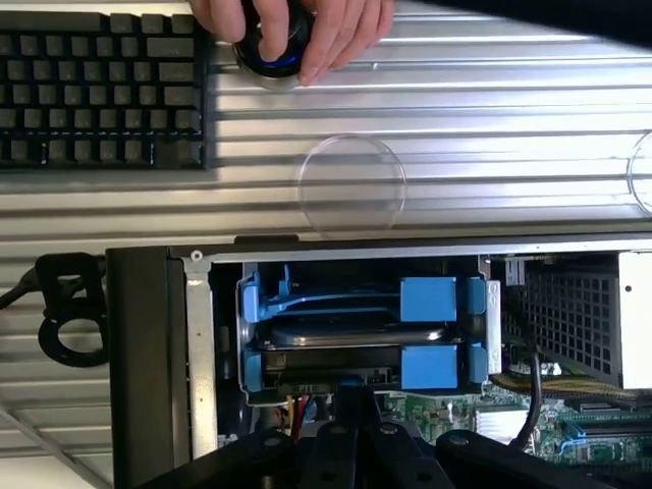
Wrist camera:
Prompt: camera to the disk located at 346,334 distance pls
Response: Approx. 0.195 metres

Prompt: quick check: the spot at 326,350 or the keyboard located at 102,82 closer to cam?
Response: The spot at 326,350

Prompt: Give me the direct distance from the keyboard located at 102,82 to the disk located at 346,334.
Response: Approx. 0.278 metres

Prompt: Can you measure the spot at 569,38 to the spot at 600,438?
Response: Approx. 0.349 metres

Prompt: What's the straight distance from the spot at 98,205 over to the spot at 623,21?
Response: Approx. 0.493 metres

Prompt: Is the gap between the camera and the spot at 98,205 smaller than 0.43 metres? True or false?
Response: True

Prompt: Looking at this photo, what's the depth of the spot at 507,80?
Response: Approx. 0.355 metres

